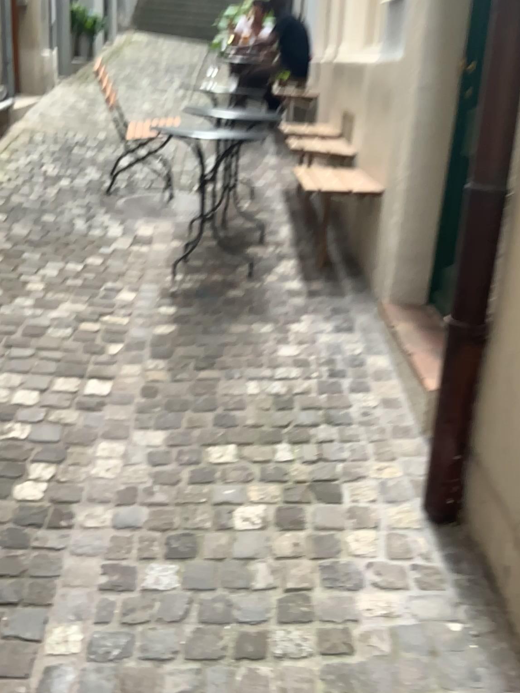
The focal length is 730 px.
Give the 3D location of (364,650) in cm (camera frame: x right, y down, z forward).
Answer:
(25, 74, 179)

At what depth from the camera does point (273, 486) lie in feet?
7.62

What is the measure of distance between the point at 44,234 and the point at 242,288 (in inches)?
52.3

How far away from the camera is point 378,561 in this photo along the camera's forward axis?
2046 millimetres

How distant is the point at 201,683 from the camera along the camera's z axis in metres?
1.69

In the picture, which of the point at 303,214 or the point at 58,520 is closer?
the point at 58,520

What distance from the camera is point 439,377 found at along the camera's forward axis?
2.10m

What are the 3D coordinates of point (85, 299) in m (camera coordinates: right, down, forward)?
(-0.84, -0.23, 3.54)

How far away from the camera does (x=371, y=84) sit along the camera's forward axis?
14.2ft

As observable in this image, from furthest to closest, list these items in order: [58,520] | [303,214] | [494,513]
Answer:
[303,214] > [58,520] > [494,513]

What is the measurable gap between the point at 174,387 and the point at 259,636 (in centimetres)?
122

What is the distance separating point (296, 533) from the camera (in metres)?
2.13

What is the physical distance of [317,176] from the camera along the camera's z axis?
12.4 feet

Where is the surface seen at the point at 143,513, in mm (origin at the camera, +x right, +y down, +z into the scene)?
(-346, 497, 2202)

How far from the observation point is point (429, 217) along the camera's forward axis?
3280 mm

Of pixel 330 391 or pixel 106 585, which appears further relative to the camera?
pixel 330 391

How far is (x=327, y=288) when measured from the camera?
3.74 metres

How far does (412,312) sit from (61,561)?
6.21 ft

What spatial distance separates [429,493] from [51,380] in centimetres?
148

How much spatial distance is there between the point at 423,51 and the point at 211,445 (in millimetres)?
1914

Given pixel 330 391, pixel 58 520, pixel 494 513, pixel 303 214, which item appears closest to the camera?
pixel 494 513

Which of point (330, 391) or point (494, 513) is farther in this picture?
point (330, 391)

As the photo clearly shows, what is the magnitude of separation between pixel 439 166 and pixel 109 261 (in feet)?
6.02
